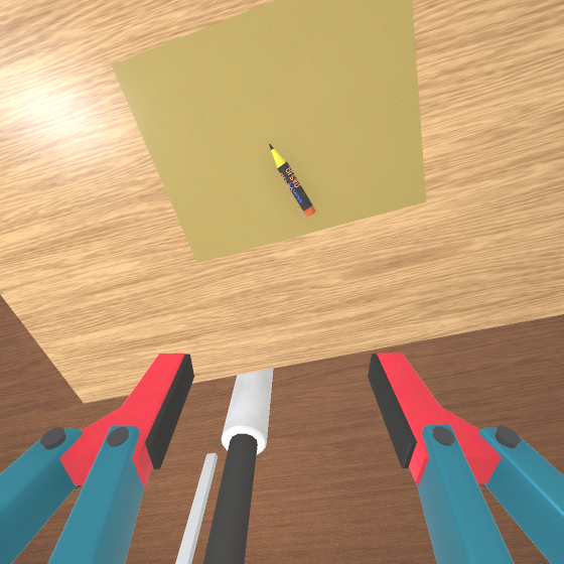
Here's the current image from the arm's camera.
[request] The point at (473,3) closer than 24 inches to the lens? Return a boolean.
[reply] true
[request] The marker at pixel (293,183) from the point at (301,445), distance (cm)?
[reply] I get 165.8 centimetres.
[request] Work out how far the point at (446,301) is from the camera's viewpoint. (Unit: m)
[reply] The depth is 0.427 metres.
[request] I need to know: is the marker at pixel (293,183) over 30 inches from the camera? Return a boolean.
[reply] false
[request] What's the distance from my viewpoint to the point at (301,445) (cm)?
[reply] It's about 161.3 centimetres away.
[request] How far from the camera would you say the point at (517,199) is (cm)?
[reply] 36.2 centimetres.
